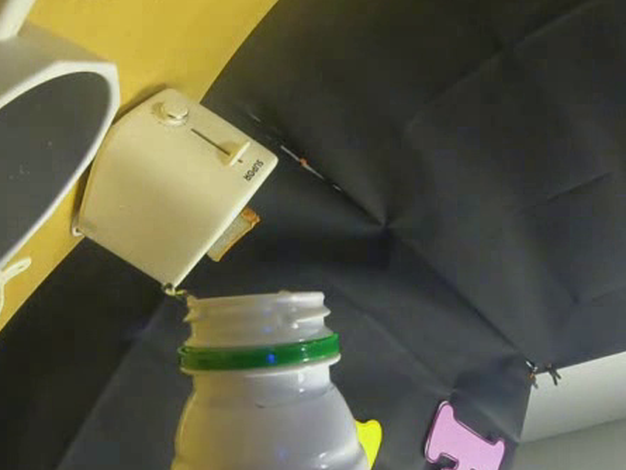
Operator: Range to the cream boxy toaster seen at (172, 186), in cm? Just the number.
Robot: 68
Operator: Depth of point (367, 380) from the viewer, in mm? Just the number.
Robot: 1132
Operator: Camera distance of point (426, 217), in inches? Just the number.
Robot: 53
